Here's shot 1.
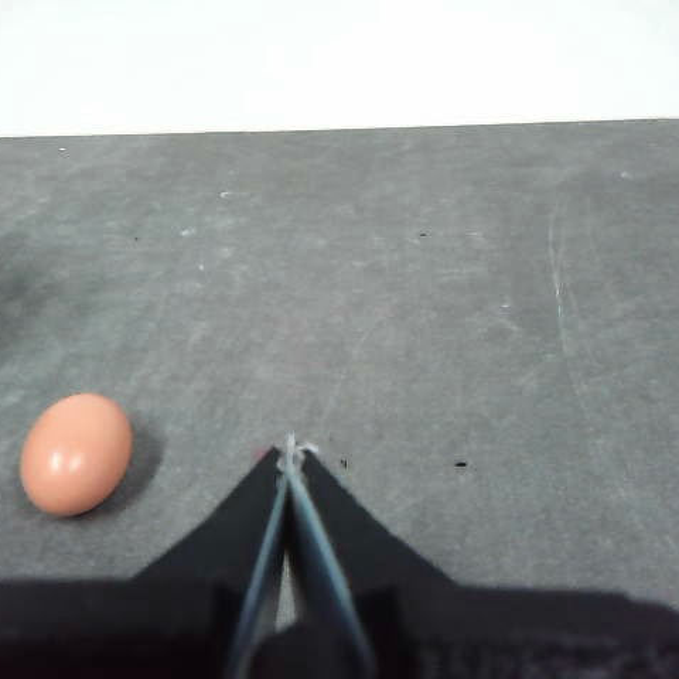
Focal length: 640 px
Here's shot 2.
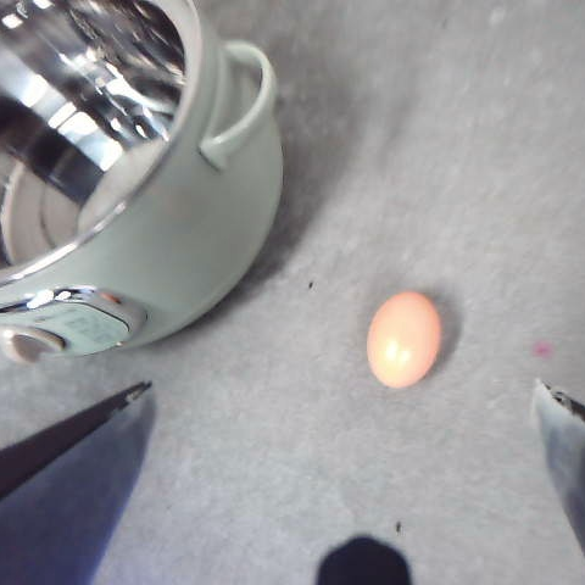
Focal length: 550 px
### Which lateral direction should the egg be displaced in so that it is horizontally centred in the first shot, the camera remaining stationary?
Right.

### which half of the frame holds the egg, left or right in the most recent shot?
Right.

